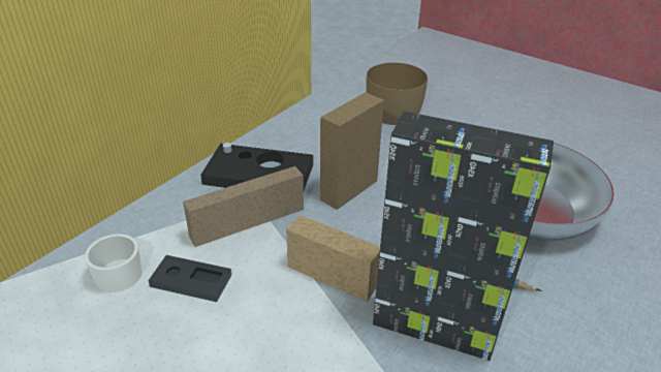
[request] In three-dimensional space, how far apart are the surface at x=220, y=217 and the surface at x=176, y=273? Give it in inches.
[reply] 3.4
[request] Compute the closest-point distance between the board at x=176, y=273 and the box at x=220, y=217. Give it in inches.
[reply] 1.2
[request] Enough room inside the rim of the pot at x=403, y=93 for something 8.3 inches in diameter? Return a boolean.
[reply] false
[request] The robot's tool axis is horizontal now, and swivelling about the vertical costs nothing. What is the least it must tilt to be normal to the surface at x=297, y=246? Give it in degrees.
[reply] 0
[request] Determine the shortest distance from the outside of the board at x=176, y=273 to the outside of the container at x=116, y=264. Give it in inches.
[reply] 0.6
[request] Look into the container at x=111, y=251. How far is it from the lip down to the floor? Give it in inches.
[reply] 1.4
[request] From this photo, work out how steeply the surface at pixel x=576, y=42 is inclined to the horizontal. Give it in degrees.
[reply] 90
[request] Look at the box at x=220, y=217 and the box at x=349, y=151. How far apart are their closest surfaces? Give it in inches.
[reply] 1.2
